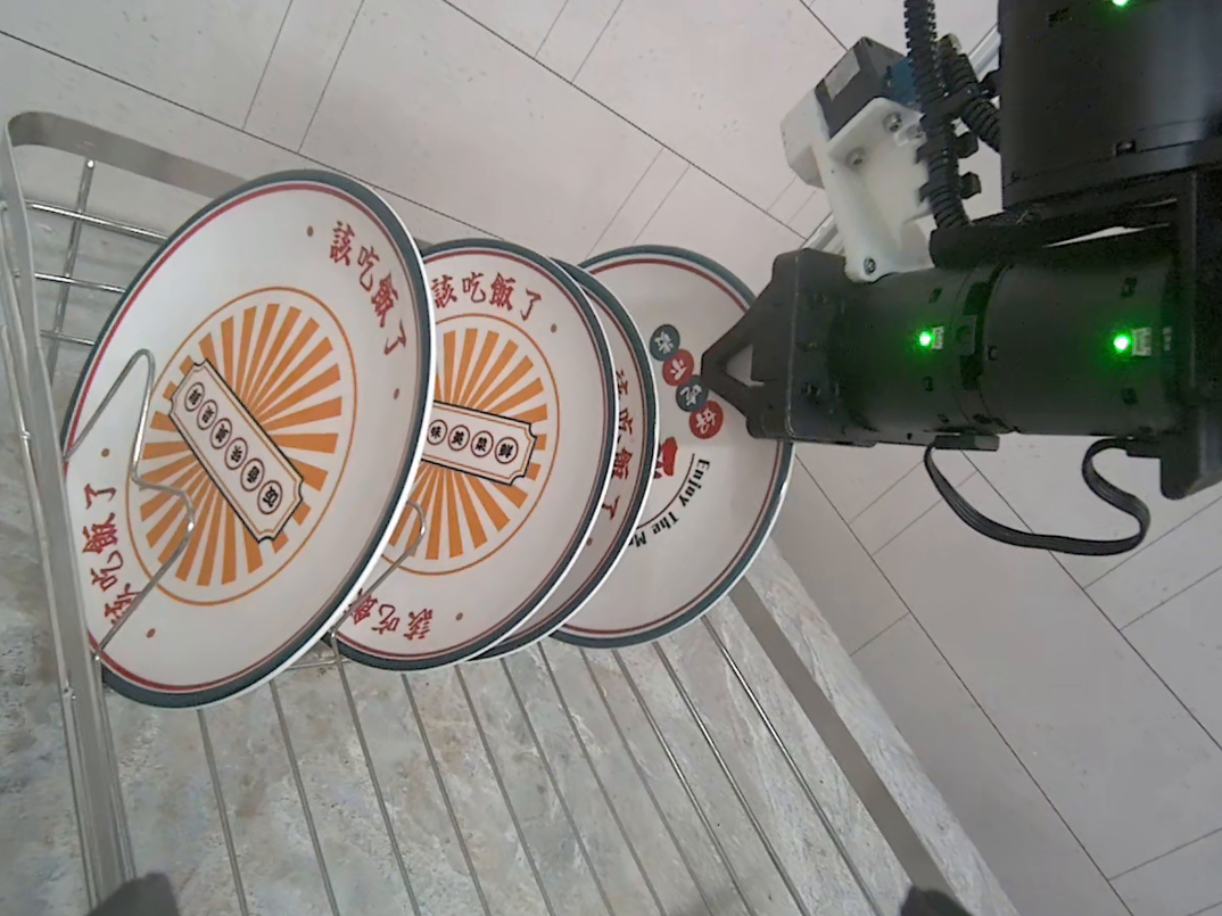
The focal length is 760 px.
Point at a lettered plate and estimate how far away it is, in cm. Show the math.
Location: (687, 523)
Edge pixels: (666, 635), (695, 253)
Size in pixels = sqrt((695 - 666)^2 + (635 - 253)^2) = 383 px
Physical size: about 18.3 cm
Depth = focal length * physical size / size in pixels = 760 * 18.3 / 383 = 36.3 cm
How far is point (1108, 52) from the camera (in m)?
0.20
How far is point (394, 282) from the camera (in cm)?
25.1
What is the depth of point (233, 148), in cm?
48.4
